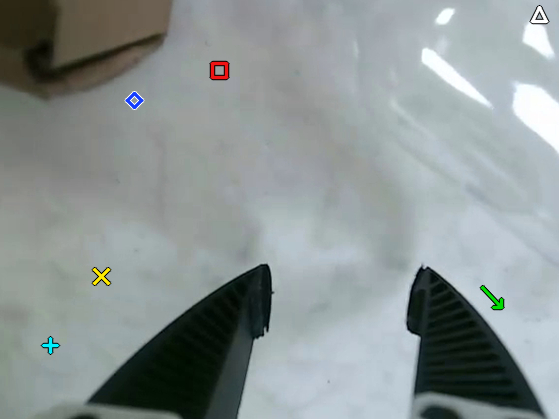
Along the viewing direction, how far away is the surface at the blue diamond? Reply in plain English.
0.116 metres, roughly.
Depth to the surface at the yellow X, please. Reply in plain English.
It's 0.141 metres away.
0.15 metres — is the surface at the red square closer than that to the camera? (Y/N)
Y
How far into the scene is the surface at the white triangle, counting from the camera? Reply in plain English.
Depth: 0.098 metres.
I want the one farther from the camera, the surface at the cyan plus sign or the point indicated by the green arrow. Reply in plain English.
Looks like the surface at the cyan plus sign.
